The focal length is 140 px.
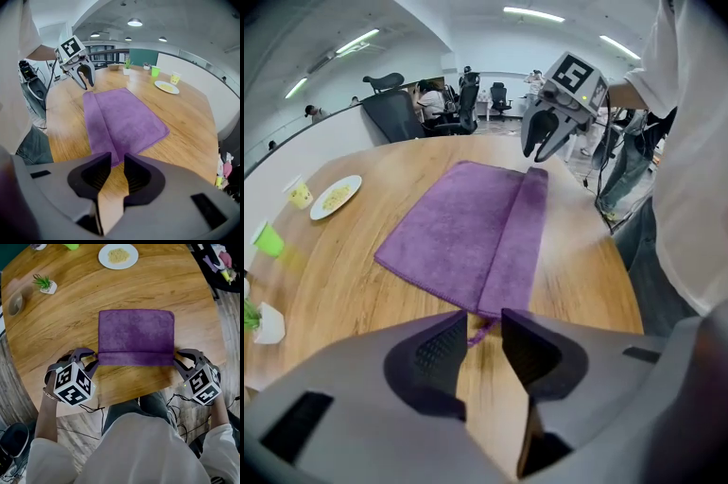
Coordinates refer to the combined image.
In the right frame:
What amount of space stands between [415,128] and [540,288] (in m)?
1.543

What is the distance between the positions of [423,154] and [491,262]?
37.0cm

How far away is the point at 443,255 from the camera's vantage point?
0.172 meters

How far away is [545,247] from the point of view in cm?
18.6

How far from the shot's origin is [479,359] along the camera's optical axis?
4.45 inches

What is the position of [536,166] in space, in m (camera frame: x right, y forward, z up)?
(0.124, 0.313, 0.184)

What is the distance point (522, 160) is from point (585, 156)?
313.9cm

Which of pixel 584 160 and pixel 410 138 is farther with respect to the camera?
pixel 584 160

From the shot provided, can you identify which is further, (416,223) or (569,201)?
(569,201)

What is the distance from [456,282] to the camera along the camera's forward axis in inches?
6.09

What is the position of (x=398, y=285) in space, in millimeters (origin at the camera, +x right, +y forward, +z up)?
(-103, 148, -52)

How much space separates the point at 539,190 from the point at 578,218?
87 millimetres

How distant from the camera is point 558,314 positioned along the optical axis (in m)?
0.139

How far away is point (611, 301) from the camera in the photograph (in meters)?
0.143

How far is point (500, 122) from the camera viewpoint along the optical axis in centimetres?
340.3

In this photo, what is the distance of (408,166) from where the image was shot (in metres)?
0.304

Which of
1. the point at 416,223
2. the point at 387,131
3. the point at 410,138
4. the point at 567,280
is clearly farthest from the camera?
the point at 410,138
